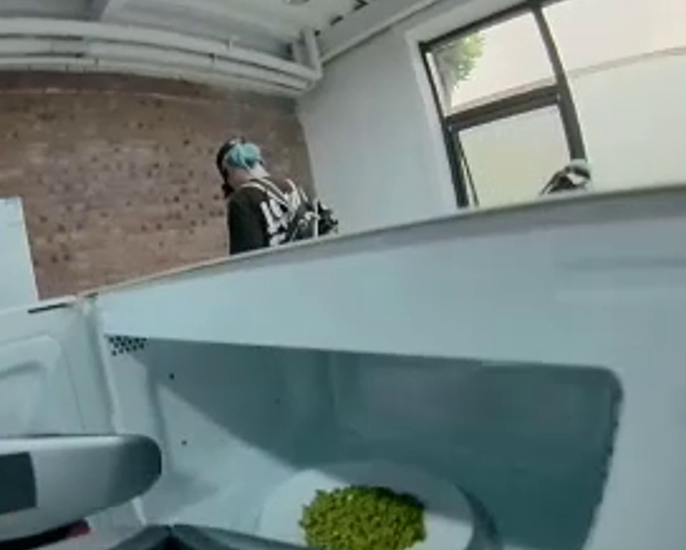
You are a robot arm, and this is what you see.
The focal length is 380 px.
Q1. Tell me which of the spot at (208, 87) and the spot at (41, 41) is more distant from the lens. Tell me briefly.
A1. Looks like the spot at (208, 87).

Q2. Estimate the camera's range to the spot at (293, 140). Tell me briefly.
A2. Around 11.1 feet.

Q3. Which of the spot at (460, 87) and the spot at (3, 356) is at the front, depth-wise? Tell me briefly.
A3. Closer: the spot at (3, 356)

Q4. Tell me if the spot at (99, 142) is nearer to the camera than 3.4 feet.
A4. No.

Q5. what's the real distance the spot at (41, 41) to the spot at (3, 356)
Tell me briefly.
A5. That's roughly 7.6 feet.

